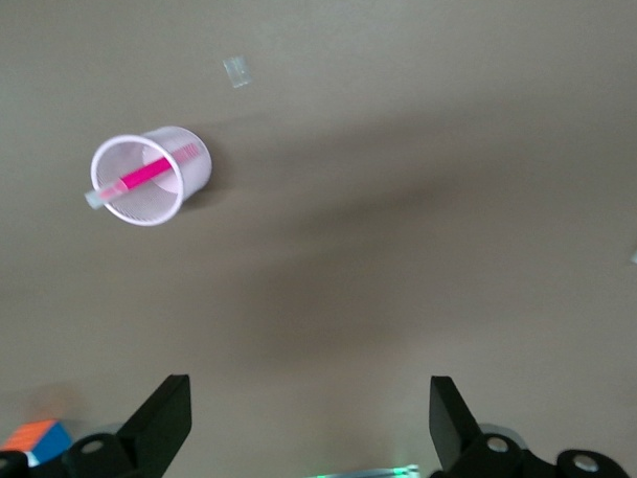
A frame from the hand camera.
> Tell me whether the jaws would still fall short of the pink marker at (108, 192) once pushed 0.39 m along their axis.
no
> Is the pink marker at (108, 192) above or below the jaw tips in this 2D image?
above
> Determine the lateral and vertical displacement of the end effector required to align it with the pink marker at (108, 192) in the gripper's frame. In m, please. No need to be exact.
left by 0.22, then up by 0.08
